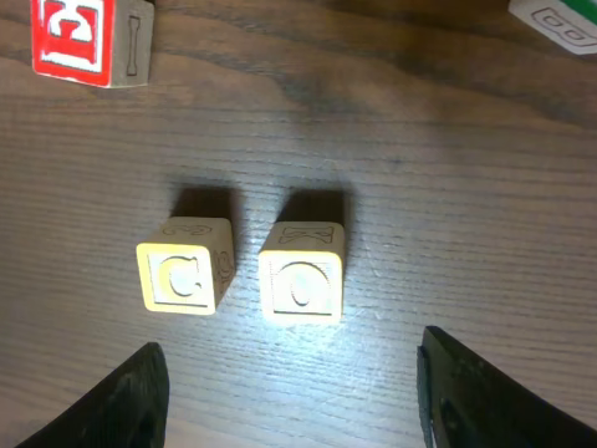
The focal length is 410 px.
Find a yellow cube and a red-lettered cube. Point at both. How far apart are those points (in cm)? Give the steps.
Yellow cube: pixel (184, 255), depth ≈ 15.2 cm
Red-lettered cube: pixel (91, 32), depth ≈ 13.0 cm
Difference in the image plane ≈ 7.8 cm
Depth difference = 15.2 - 13.0 = 2.2 cm
Total distance = sqrt(difference in the image plane^2 + depth difference^2) = sqrt(7.8^2 + 2.2^2) = 8.1 cm
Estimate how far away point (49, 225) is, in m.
0.194
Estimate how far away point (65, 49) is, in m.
0.133
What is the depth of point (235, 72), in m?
0.156
